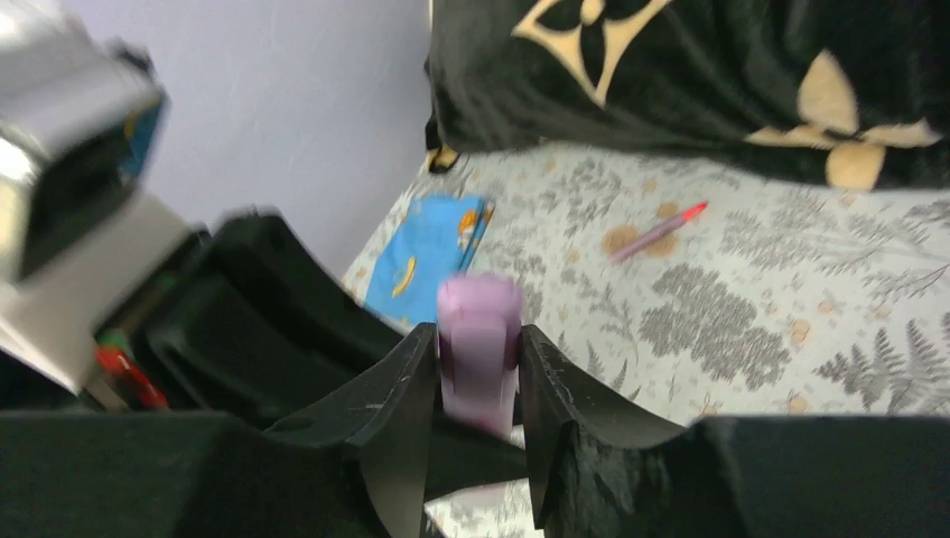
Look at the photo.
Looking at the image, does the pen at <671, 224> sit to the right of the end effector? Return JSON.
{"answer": true}
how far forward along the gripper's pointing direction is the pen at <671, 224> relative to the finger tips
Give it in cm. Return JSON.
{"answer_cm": 25.3}
